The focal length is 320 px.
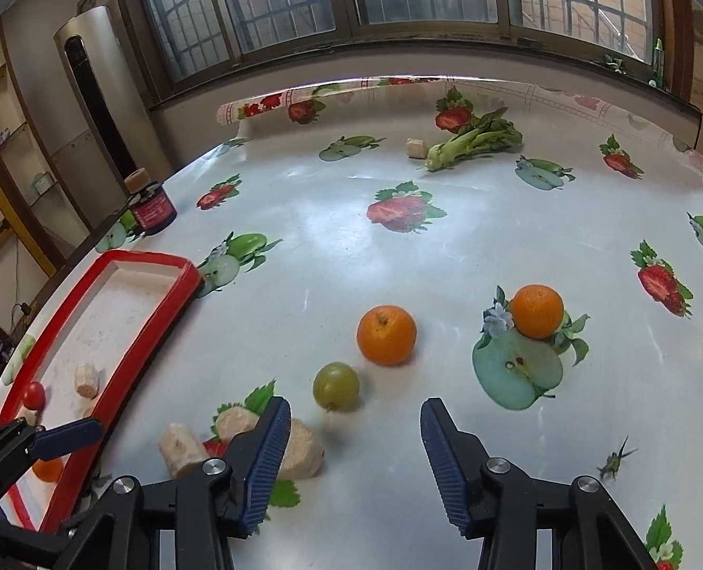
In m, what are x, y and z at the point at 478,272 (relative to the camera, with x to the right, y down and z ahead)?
(0.096, -0.011, 0.232)

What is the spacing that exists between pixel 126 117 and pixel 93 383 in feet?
6.336

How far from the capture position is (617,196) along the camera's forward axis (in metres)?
0.281

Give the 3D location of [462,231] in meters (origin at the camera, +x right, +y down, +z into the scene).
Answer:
(0.096, -0.048, 0.267)

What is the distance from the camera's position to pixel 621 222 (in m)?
0.249

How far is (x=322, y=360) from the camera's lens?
203 mm

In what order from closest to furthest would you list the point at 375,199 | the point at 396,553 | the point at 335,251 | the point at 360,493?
1. the point at 396,553
2. the point at 360,493
3. the point at 335,251
4. the point at 375,199

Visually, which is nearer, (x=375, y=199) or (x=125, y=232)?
(x=375, y=199)

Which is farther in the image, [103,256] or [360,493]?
[103,256]

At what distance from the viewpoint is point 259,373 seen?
0.204m

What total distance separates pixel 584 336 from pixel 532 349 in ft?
0.146

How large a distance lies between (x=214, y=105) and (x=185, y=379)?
1785 millimetres

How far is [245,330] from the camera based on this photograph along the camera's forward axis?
23.3 centimetres

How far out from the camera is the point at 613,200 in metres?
0.276

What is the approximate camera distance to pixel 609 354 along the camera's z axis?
0.162 m

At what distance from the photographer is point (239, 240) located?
0.320 m

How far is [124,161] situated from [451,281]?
2029 millimetres

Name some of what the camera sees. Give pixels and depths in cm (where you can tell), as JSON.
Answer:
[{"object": "small orange", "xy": [48, 470]}, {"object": "green grape", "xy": [336, 386], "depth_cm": 16.5}]
